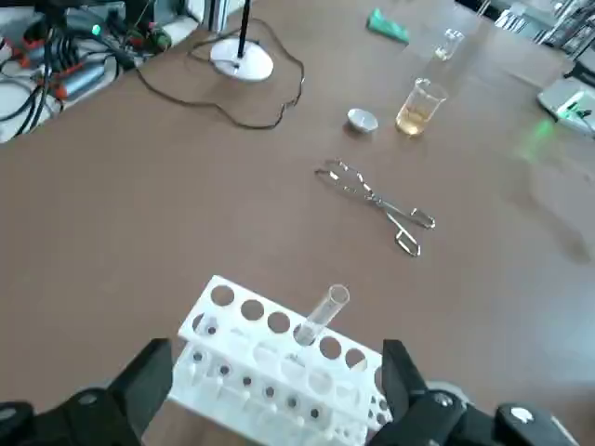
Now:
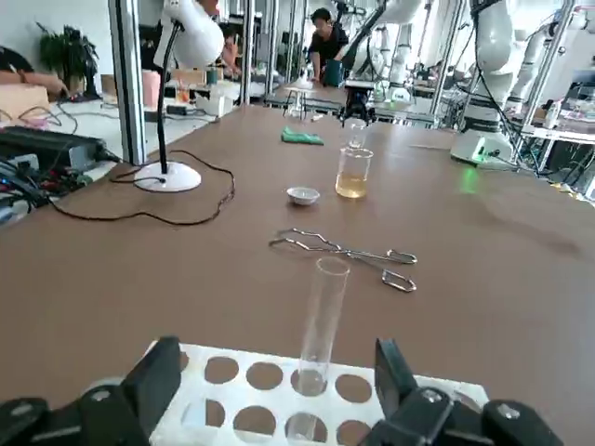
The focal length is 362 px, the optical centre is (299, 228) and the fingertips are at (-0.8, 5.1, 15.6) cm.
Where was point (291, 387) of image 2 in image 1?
[292, 335]
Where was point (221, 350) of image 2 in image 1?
[254, 294]
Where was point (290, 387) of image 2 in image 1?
[291, 335]
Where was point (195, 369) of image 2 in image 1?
[235, 305]
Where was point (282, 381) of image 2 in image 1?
[287, 329]
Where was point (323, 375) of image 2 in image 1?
[315, 333]
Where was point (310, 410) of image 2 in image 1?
[299, 354]
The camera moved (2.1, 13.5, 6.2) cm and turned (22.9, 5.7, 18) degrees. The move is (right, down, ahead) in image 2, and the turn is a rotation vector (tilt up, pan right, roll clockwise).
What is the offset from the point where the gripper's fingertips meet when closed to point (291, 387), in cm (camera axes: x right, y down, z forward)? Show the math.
In image 1: (292, 335)
Lens distortion: small
Corrected for the turn = (292, 335) rotated by (-22.9, -5.7, -18) degrees = (318, 525)
Parallax in y = 525 − 387 = 138 px
Pixels from centre = 525 − 228 = 297 px
Depth = (focal length × move down − pixels from centre × move ahead) / parallax = (362 × 13.5 − 297 × 6.2) / 138 = (4887 − 1841.4) / 138 = 3045.6 / 138 = 22.1 cm
Right of the camera = (x − centre x) × depth / focal length = (291 − 299) × 22.1 / 362 = -0.5 cm
Down from the camera = (y − centre y) × depth / focal length = (387 − 228) × 22.1 / 362 = 9.7 cm
Offset = (right, down, depth) − fingertips = (-0.5, 9.7, 22.1) − (-0.8, 5.1, 15.6) = (0.3, 4.6, 6.5) cm
Would closing now pinch that exact spot? no
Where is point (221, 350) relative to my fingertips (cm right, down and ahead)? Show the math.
In image 1: (254, 294)
Lens distortion: small
Corrected for the turn = (254, 294) rotated by (-22.9, -5.7, -18) degrees = (258, 486)
Parallax in y = 486 − 350 = 136 px
Pixels from centre = 486 − 228 = 258 px
Depth = (focal length × move down − pixels from centre × move ahead) / parallax = (362 × 13.5 − 258 × 6.2) / 136 = (4887 − 1599.6) / 136 = 3287.4 / 136 = 24.2 cm
Right of the camera = (x − centre x) × depth / focal length = (221 − 299) × 24.2 / 362 = -5.2 cm
Down from the camera = (y − centre y) × depth / focal length = (350 − 228) × 24.2 / 362 = 8.2 cm
Offset = (right, down, depth) − fingertips = (-5.2, 8.2, 24.2) − (-0.8, 5.1, 15.6) = (-4.4, 3.1, 8.6) cm
Would closing now pinch that exact spot? no
